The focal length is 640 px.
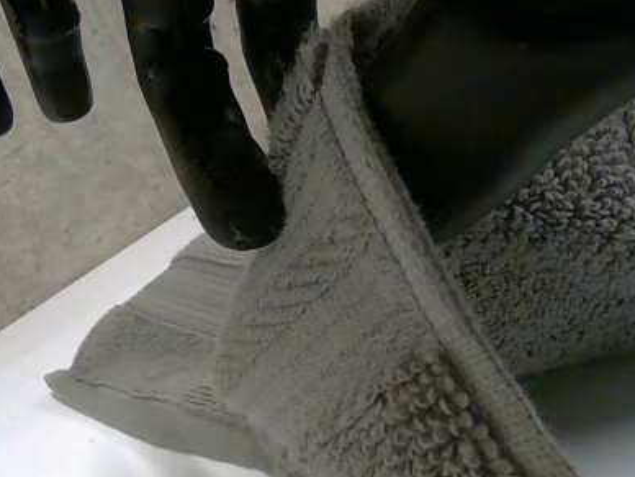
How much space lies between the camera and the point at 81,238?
668 millimetres

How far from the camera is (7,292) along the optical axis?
634mm

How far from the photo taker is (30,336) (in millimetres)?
567

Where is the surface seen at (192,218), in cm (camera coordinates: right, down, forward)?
(-13.4, -2.0, 68.2)

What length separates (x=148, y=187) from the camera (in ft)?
2.300

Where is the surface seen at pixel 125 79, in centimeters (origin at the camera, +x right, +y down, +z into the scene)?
(-20.3, -16.7, 68.0)

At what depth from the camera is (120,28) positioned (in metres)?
0.673

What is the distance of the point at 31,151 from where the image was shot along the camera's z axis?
0.637 meters

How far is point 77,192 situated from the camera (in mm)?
664

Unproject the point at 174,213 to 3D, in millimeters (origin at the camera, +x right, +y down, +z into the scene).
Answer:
(-162, -27, 717)

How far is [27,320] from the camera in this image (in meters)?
0.620

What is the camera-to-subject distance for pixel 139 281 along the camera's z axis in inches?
22.94
